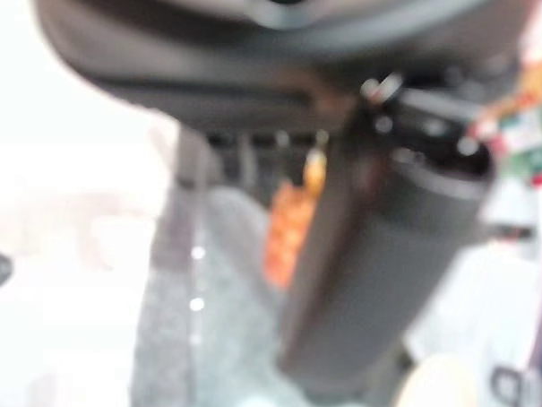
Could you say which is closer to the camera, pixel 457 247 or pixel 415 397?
pixel 457 247

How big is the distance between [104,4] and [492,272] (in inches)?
26.48

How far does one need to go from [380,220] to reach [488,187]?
2.7cm

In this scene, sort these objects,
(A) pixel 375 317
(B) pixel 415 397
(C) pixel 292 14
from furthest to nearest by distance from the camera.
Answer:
(B) pixel 415 397 > (A) pixel 375 317 > (C) pixel 292 14

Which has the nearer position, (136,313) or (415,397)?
(415,397)

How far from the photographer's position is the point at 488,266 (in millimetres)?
501

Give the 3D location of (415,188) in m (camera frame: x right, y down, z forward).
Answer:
(0.034, -0.003, 0.062)

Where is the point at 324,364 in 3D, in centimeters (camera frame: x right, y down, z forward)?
(2.6, 7.8, 12.8)

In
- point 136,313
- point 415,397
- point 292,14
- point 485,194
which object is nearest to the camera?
point 292,14

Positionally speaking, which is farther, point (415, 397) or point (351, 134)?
point (415, 397)

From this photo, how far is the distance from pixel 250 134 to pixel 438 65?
0.169 ft

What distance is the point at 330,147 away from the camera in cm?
9.0

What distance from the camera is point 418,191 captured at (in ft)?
0.202

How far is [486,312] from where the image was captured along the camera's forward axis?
480mm

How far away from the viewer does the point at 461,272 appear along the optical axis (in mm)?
462

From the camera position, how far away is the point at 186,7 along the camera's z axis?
0.139ft

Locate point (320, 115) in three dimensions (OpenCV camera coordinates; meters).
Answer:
(0.013, -0.024, 0.073)

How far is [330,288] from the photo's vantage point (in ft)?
0.323

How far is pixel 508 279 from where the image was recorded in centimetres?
52.5

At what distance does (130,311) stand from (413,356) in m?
0.489

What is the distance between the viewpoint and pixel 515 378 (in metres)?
0.460

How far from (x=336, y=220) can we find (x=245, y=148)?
4.1cm
